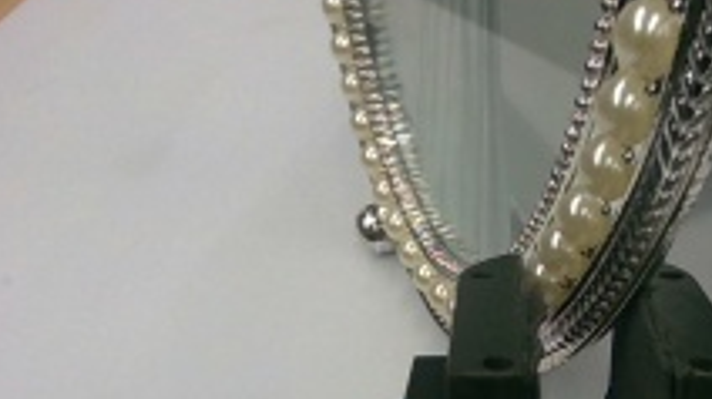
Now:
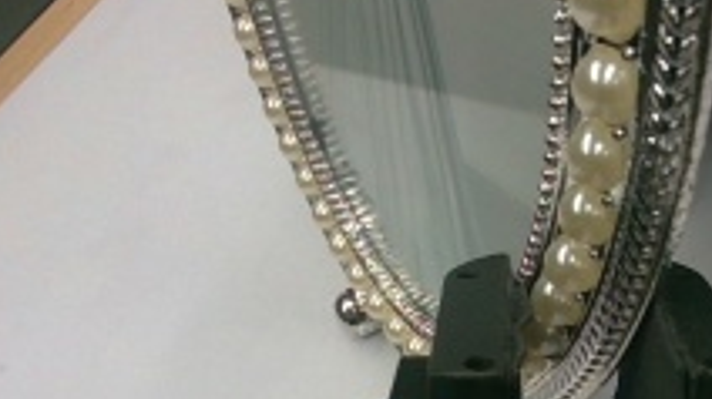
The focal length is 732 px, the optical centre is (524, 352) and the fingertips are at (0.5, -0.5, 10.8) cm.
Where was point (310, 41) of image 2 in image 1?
out of view
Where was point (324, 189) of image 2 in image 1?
[366, 98]
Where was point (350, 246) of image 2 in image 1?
[382, 161]
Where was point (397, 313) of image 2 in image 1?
[414, 237]
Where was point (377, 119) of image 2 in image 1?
[429, 35]
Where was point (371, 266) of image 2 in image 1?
[397, 184]
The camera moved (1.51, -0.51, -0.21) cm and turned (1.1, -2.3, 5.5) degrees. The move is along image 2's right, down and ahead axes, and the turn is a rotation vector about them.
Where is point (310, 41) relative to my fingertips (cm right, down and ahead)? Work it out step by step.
Same point in image 1: out of view, so can't triangulate
Depth by eye ≈ 14.3 cm
Right of the camera = (x − centre x) × depth / focal length = (310 − 524) × 14.3 / 732 = -4.2 cm
Down from the camera = (y − centre y) × depth / focal length = (41 − 352) × 14.3 / 732 = -6.1 cm
Offset = (right, down, depth) − fingertips = (-4.2, -6.1, 14.3) − (0.5, -0.5, 10.8) = (-4.7, -5.6, 3.5) cm
If I closed now, would that point be between the fingertips? no
